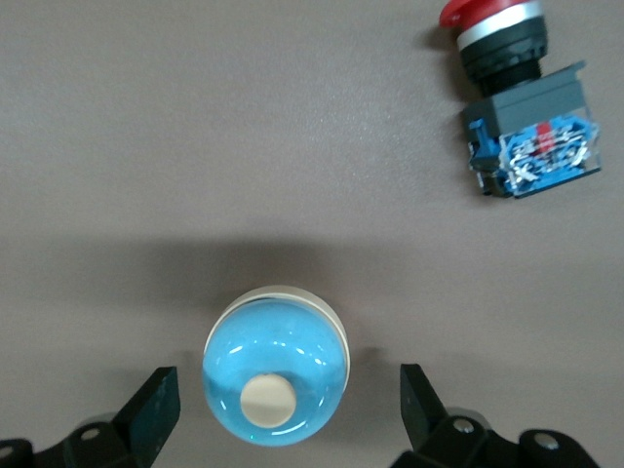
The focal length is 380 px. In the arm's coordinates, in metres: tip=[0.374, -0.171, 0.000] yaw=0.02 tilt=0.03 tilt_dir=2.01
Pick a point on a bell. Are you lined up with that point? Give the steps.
Bell: pixel (275, 375)
Where the gripper would land: (289, 372)
Gap right in the picture ~ -0.003 m
Gap up in the picture ~ 0.013 m
Picture right, in the arm's axes = (cos(yaw), sin(yaw)) = (cos(0.02), sin(0.02)) = (1.000, 0.020)
Picture up, in the arm's axes = (-sin(yaw), cos(yaw)) = (-0.020, 1.000)
Move = gap right * picture right + gap up * picture up = -0.003 * (1.000, 0.020) + 0.013 * (-0.020, 1.000) = (-0.003, 0.013) m
Target = tip + move = (0.374, -0.171) + (-0.003, 0.013) = (0.371, -0.158) m
Distance to move = sqrt((-0.003)**2 + 0.013**2) = 0.013 m
Lined up (within 0.02 m)? 0.013 < 0.02, so yes
